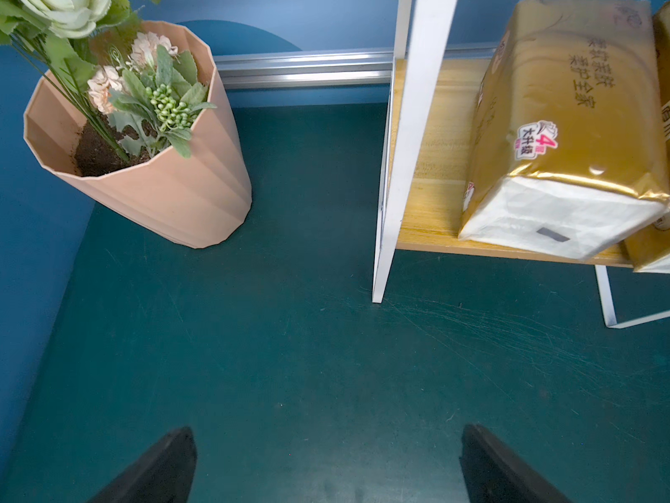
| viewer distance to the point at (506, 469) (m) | 0.068 |
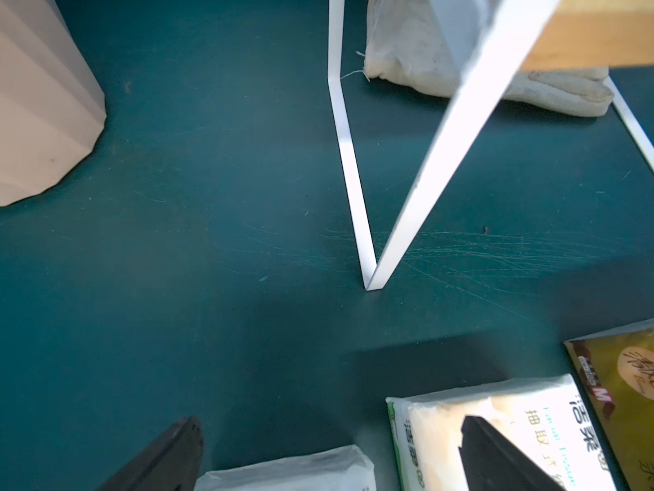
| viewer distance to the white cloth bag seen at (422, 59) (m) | 0.248 |
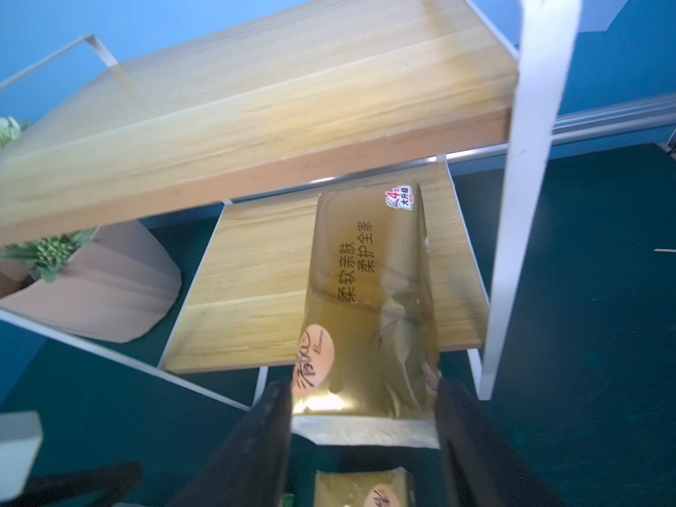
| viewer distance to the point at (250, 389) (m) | 0.417 |
